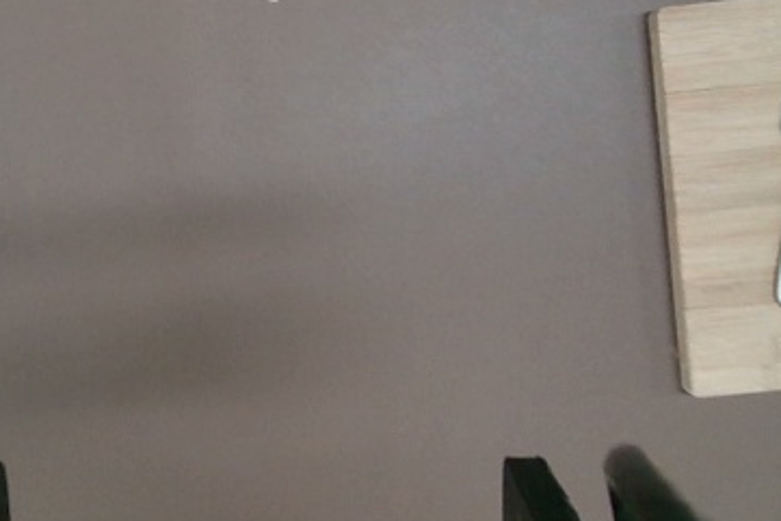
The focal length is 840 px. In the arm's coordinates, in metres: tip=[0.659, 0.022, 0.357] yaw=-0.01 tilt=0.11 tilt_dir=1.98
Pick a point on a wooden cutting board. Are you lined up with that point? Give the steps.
Wooden cutting board: at (721, 55)
Where the gripper would land: (314, 253)
Gap right in the image ~ 0.249 m
Gap up in the image ~ 0.118 m
Image right, in the arm's axes = (cos(yaw), sin(yaw)) = (cos(-0.01), sin(-0.01)) = (1.000, -0.010)
Image up, in the arm's axes = (-sin(yaw), cos(yaw)) = (0.010, 1.000)
Move = gap right * image right + gap up * image up = 0.249 * (1.000, -0.010) + 0.118 * (0.010, 1.000) = (0.250, 0.116) m
New position = tip + move = (0.659, 0.022) + (0.250, 0.116) = (0.909, 0.138) m
Distance to move = sqrt(0.250**2 + 0.116**2) = 0.276 m
Lined up (within 0.02 m)? 0.276 >= 0.02, so no
